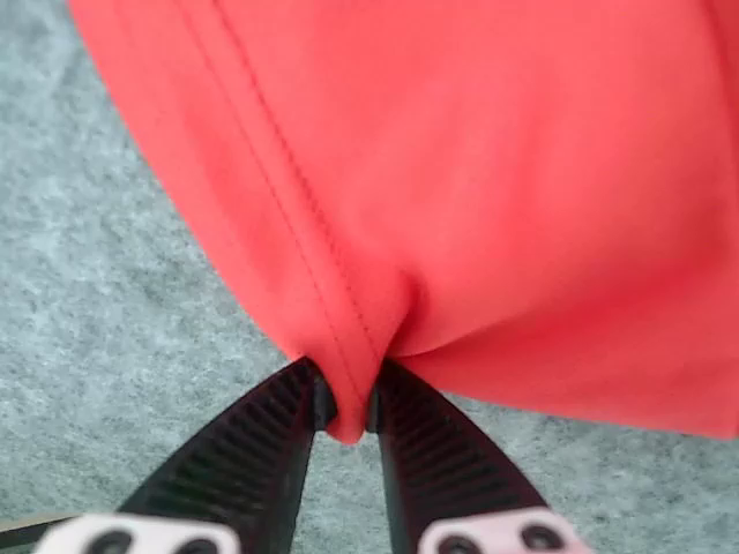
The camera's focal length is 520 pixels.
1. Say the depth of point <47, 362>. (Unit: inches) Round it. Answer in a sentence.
It's about 5 in away.
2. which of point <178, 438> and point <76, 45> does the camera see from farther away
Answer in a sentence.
Point <178, 438> sits farther back.
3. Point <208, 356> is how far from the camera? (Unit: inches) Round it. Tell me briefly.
Roughly 5 in from the viewpoint.
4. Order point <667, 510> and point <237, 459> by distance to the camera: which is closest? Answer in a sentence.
It's point <237, 459>.
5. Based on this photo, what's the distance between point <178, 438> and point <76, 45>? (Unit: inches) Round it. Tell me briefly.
roughly 4 in
